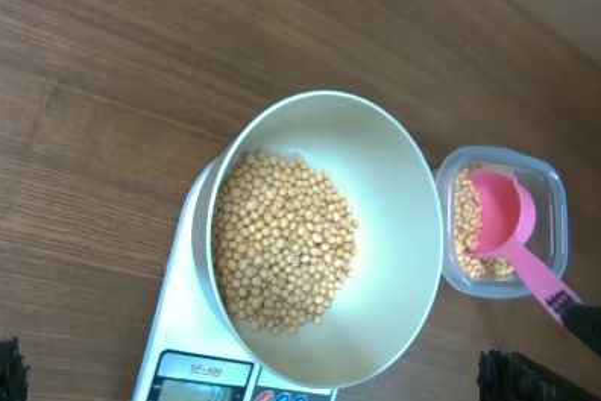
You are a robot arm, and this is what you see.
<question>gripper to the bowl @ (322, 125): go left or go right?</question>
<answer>right</answer>
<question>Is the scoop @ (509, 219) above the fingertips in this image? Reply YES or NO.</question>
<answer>YES</answer>
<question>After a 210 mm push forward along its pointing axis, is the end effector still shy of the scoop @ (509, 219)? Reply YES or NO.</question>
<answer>YES</answer>
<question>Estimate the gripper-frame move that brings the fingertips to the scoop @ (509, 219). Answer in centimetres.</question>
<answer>right by 19.4 cm; down by 11.3 cm; forward by 27.3 cm</answer>
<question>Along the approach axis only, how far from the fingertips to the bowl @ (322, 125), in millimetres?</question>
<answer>about 233 mm</answer>
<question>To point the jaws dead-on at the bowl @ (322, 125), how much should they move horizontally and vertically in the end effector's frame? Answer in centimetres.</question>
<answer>right by 3.7 cm; down by 2.3 cm</answer>
